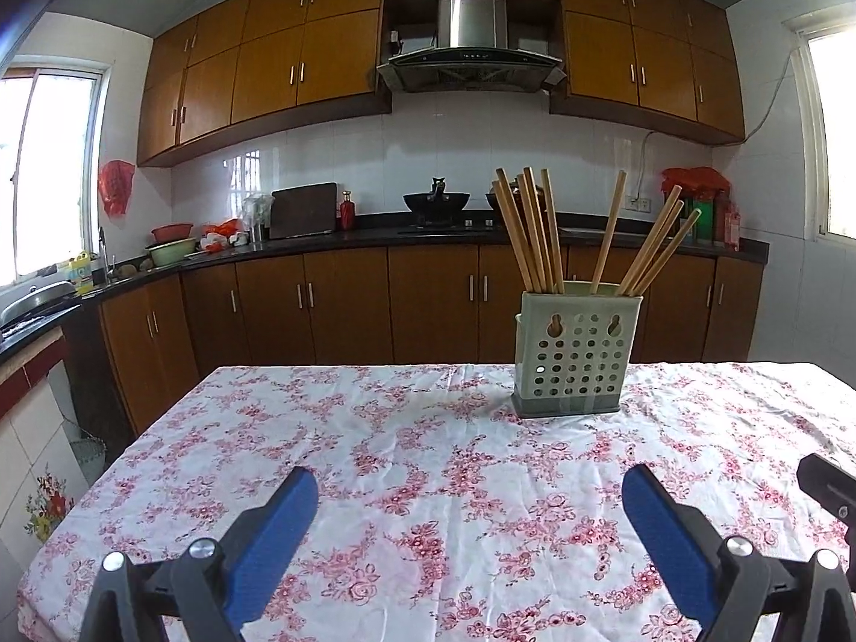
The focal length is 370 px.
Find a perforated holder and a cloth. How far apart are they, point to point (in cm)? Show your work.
Perforated holder: at (575, 341), depth ≈ 38.2 cm
Cloth: at (471, 588), depth ≈ 21.1 cm
Offset across the image ≈ 20.4 cm
Depth offset = 38.2 - 21.1 = 17.1 cm
Straight-line distance = sqrt(offset across the image^2 + depth offset^2) = sqrt(20.4^2 + 17.1^2) = 26.6 cm
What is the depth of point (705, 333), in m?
1.621
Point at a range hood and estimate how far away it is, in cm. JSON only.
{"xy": [471, 55], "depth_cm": 121.0}
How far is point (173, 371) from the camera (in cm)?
140.7
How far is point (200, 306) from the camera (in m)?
1.484
